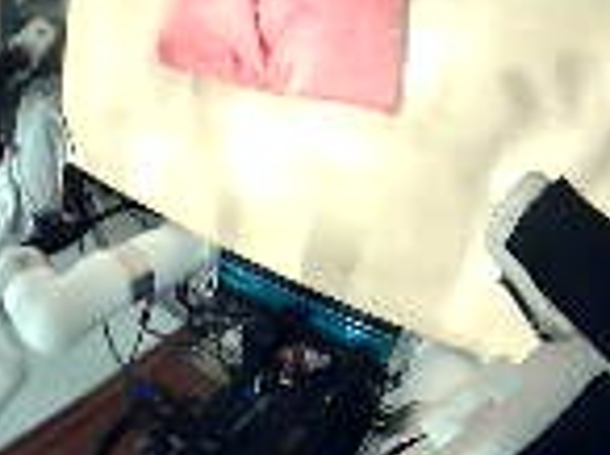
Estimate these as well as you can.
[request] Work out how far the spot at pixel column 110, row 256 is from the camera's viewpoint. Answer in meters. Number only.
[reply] 0.410
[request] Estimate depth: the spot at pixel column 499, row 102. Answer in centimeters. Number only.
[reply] 23.3
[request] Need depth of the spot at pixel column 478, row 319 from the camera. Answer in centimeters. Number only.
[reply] 31.1
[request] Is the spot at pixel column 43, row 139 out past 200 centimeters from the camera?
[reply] No
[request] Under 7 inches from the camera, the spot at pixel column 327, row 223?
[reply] No
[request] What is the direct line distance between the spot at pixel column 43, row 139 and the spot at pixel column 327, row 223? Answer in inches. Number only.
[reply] 54.9
